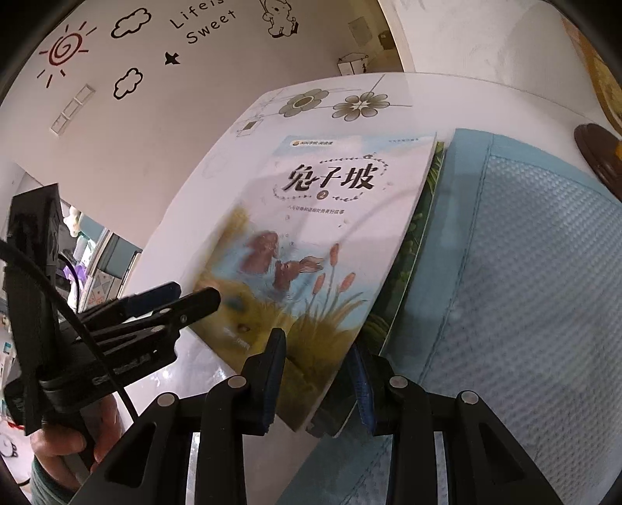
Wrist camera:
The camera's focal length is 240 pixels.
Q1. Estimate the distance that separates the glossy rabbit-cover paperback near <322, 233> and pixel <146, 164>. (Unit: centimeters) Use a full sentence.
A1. The vector from the glossy rabbit-cover paperback near <322, 233> to pixel <146, 164> has a length of 115.3 cm.

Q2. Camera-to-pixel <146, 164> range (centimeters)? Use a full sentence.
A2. In this image, the depth of pixel <146, 164> is roughly 83.9 cm.

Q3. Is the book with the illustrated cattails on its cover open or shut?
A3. The book is shut, with its cover facing upward.

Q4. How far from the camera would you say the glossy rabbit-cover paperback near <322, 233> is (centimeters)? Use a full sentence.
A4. From the viewpoint of this photo, the glossy rabbit-cover paperback near <322, 233> is 15.9 cm away.

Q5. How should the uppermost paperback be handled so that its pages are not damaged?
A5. It should be gripped gently across its closed edges so that the cover and pages do not bend or crease.

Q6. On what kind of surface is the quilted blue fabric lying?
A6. It is lying on a white surface decorated with a printed flower pattern.

